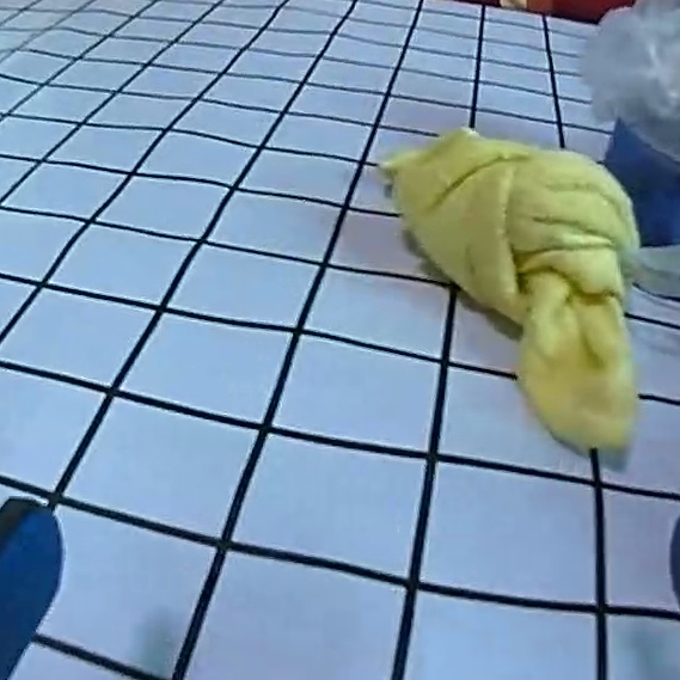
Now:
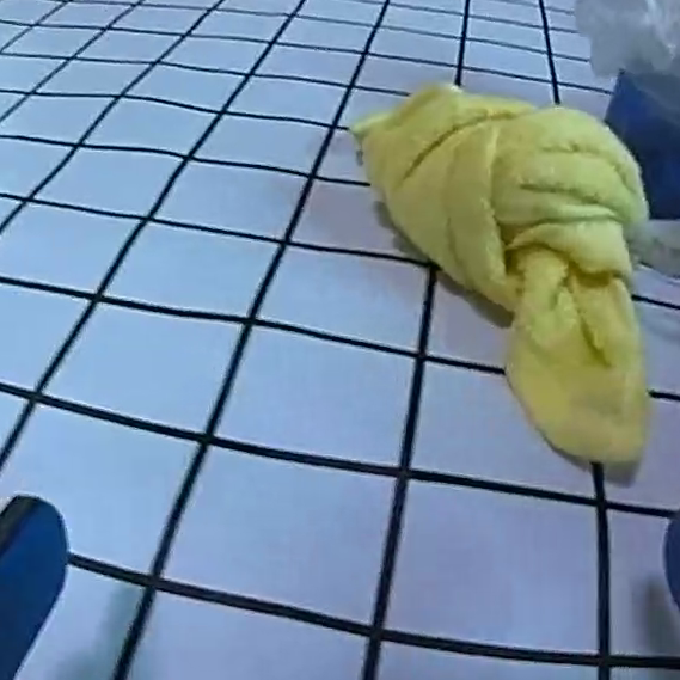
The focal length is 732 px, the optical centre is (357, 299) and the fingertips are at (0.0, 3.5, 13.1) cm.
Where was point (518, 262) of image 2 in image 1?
[528, 282]
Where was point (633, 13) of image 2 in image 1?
[639, 68]
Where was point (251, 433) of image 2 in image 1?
[302, 423]
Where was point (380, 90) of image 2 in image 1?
[402, 129]
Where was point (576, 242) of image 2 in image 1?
[578, 266]
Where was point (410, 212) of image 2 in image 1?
[434, 239]
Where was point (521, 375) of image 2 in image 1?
[530, 378]
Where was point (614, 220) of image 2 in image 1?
[610, 248]
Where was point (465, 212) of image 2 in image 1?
[483, 240]
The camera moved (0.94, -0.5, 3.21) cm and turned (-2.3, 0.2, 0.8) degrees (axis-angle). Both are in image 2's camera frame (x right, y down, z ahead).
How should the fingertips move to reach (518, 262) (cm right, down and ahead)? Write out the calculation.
Same point in image 1: (528, 282)
Lens distortion: small
Corrected for the turn = (528, 282) rotated by (2.3, -0.2, -0.8) degrees = (525, 250)
Disparity in y = 250 - 262 = -12 px
Pixels from centre = 250 - 299 = -49 px
Depth = (focal length * move down - pixels from centre * move ahead) / disparity = (732 * (-0.5) - (-49) * 3.21) / (-12) = (-366 - (-157.29)) / (-12) = -208.71 / (-12) = 17.4 cm
Right of the camera = (x - centre x) * depth / focal length = (518 - 357) * 17.4 / 732 = 3.8 cm
Down from the camera = (y - centre y) * depth / focal length = (262 - 299) * 17.4 / 732 = -0.9 cm
From the fingertips = (right, down, depth) - fingertips = (3.8, -0.9, 17.4) - (0.0, 3.5, 13.1) = (3.8, -4.4, 4.3) cm
Would the fingertips close on that exact spot? no
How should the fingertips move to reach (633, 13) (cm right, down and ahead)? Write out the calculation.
Same point in image 1: (639, 68)
Lens distortion: too large to triangulate
Estimated depth ~ 20.3 cm
Right of the camera ~ 8.6 cm
Down from the camera ~ -8.9 cm
From the fingertips = (right, down, depth) - fingertips = (8.6, -8.9, 20.3) - (0.0, 3.5, 13.1) = (8.6, -12.4, 7.2) cm
Would the fingertips close on that exact spot? no
